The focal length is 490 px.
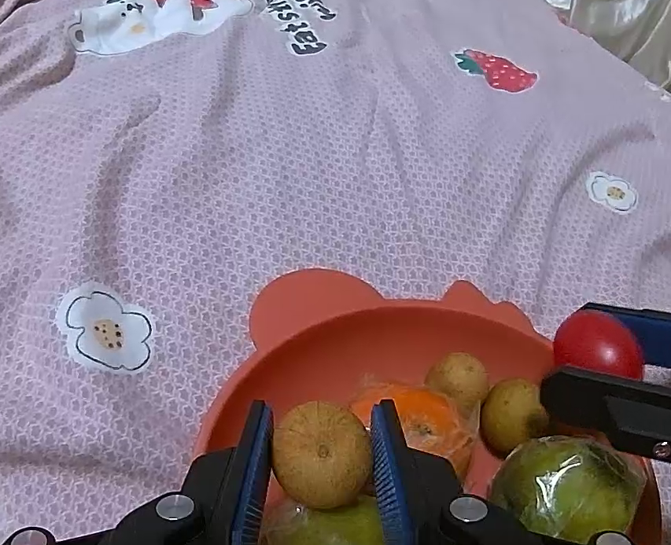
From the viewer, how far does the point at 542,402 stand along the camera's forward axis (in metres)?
0.126

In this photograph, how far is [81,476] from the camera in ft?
0.396

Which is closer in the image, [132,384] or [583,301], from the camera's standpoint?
[132,384]

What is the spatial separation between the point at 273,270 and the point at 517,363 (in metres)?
0.098

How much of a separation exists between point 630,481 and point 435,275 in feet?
0.359

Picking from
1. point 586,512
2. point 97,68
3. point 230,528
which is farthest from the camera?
point 97,68

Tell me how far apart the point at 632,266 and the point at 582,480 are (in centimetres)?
13.7

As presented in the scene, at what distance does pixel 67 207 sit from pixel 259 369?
10.6 cm

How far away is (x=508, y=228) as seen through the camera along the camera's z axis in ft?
0.708

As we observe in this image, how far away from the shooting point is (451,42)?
0.343 metres

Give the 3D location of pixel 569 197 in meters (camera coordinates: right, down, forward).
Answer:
(0.125, -0.042, 0.236)

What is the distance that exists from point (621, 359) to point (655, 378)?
0.078 m

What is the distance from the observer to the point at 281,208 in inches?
7.86

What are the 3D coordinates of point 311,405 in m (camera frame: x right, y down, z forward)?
(-0.006, 0.032, 0.113)

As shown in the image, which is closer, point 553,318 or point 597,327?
point 597,327

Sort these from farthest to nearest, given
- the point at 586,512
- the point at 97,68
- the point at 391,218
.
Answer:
the point at 97,68 → the point at 391,218 → the point at 586,512

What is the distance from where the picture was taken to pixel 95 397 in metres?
0.128

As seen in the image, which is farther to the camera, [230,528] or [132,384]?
[132,384]

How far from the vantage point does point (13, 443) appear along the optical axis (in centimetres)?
11.5

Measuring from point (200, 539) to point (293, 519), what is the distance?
4.4 centimetres

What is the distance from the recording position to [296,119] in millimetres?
239

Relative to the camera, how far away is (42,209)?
0.173m

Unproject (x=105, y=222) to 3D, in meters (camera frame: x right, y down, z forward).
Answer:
(-0.089, -0.020, 0.173)
